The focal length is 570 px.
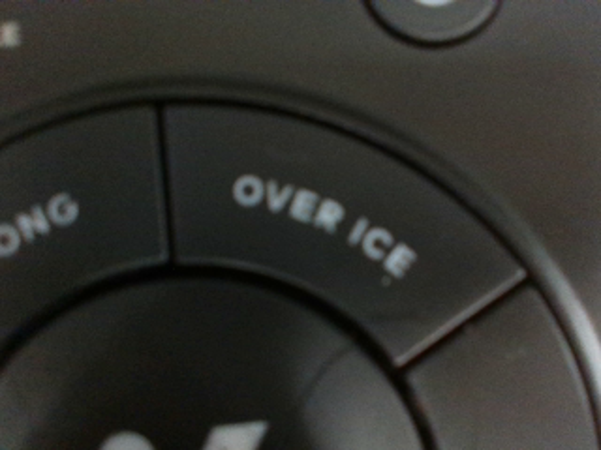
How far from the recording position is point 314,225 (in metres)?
0.046

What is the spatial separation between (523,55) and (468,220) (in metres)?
0.015

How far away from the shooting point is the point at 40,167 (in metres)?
0.046

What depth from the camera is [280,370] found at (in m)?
0.046

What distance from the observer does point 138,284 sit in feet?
0.150

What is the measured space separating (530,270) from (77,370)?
3.7cm

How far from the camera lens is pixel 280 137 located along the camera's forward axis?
0.154 feet

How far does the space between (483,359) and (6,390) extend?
0.123ft

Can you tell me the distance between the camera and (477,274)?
0.046 metres

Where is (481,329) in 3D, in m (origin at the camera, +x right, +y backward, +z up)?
(0.014, -0.046, -0.008)

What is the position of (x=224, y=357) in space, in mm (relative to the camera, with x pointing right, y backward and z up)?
(-7, -46, -11)

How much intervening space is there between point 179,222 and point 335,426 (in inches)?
0.80

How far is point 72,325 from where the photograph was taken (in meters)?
0.046

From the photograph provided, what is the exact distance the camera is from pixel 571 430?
0.046 meters

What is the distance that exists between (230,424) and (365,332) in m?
0.013

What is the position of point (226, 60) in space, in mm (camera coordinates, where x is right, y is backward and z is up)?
(-7, -48, 14)

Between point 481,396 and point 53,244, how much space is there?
0.118 ft

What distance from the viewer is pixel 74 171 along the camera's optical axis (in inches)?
1.82
